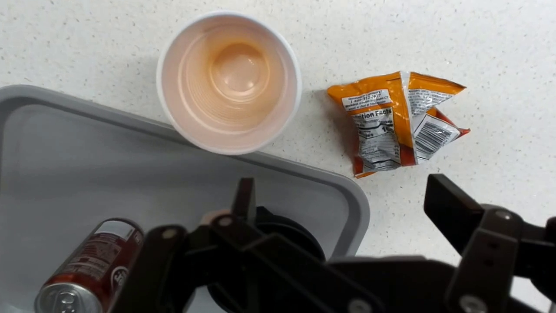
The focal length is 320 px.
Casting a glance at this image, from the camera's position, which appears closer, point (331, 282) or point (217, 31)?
point (331, 282)

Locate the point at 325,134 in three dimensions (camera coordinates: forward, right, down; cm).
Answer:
(34.2, 4.8, -2.0)

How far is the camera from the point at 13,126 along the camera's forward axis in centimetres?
31.7

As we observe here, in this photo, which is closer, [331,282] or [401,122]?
[331,282]

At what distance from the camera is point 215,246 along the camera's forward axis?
10.6 cm

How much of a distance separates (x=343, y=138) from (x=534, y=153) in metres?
0.224

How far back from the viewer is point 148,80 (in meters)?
0.313

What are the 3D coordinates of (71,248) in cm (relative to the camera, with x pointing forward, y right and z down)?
(36.5, -24.0, 10.9)

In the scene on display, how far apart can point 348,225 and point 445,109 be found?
0.167 metres

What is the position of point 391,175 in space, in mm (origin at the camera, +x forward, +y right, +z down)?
(362, 126, 26)

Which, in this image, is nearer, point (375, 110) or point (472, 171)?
point (375, 110)

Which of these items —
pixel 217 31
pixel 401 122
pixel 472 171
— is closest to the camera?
pixel 217 31

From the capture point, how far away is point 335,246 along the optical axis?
38.5 centimetres

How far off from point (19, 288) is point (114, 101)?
0.265m

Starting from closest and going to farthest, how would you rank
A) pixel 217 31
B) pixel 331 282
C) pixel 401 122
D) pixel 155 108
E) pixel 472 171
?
pixel 331 282, pixel 217 31, pixel 401 122, pixel 155 108, pixel 472 171

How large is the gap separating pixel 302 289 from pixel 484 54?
1.141ft

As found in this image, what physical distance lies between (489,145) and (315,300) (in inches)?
14.47

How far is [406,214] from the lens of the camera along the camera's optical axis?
0.380m

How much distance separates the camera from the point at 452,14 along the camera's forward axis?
310 millimetres

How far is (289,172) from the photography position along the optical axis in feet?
1.145

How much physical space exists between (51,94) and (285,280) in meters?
0.325

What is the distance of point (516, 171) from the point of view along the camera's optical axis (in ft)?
1.214

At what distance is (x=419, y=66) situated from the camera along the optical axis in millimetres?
325
